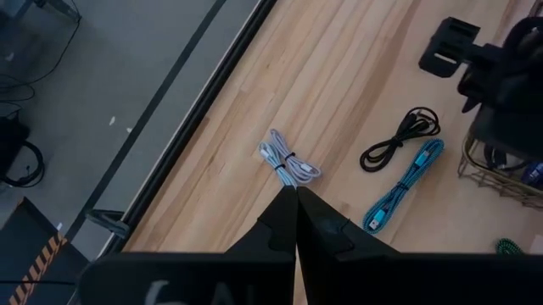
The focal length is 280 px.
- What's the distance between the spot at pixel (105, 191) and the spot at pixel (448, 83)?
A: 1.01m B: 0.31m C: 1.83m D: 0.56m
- C: 1.83m
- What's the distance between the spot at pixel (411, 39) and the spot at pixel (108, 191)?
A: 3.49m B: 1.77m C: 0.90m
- B: 1.77m
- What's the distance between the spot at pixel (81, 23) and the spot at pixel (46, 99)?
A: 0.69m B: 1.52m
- A: 0.69m
